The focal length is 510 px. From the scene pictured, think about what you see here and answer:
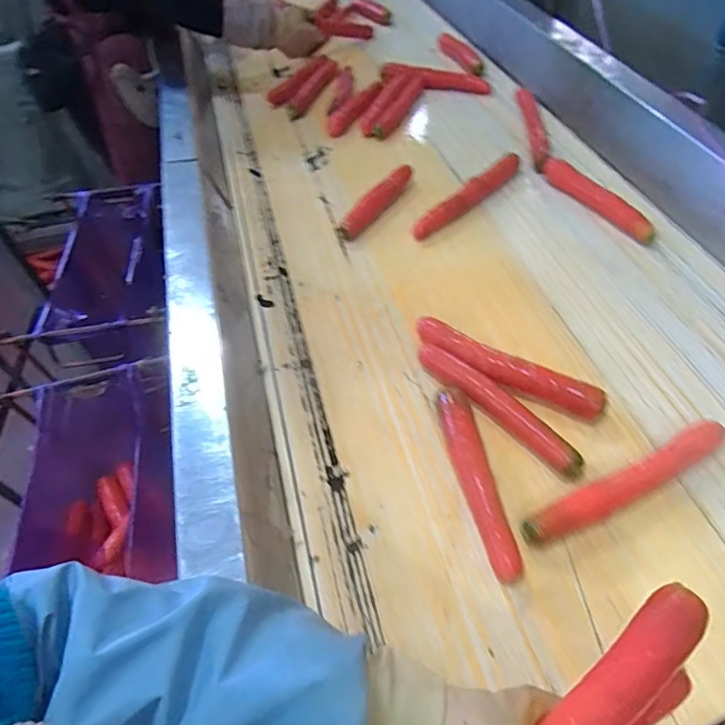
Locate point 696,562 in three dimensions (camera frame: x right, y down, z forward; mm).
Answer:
(312, 186, 477)

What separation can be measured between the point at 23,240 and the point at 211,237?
1.781 m

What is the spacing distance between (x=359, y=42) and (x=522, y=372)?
4.029 ft

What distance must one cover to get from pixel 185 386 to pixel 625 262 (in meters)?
0.640

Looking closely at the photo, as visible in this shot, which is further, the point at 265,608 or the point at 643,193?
the point at 643,193

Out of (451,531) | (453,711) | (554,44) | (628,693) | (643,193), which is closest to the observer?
(453,711)

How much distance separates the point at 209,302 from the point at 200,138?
2.921 ft

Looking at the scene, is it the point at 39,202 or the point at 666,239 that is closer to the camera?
the point at 666,239

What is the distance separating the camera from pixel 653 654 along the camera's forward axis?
35.1 cm

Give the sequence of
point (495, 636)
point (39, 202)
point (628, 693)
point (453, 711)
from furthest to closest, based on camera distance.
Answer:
point (39, 202)
point (495, 636)
point (628, 693)
point (453, 711)

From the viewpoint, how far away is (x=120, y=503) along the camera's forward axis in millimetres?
914

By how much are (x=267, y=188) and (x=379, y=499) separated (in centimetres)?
66.4

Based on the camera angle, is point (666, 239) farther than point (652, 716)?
Yes

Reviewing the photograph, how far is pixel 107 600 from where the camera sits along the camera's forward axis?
28.0 centimetres

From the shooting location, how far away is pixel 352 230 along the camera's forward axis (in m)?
0.850

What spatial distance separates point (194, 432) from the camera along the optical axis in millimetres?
492

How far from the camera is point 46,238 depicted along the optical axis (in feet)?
6.648

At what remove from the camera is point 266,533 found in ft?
1.524

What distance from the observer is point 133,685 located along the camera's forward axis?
0.835 ft

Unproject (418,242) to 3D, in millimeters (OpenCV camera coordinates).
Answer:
(90, -192, 819)

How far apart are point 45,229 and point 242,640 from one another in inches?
85.33

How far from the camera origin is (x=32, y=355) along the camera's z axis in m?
1.050

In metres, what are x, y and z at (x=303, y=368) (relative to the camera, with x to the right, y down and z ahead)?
(-0.079, 0.008, 0.676)
